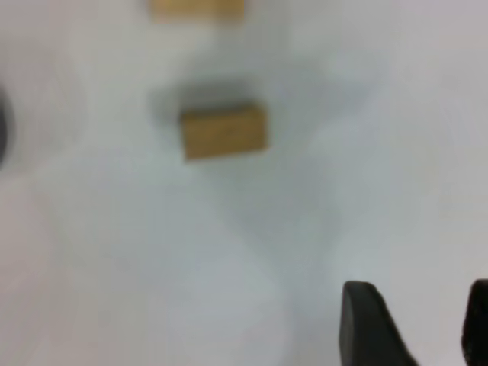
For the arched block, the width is 32 mm.
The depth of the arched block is 333 mm.
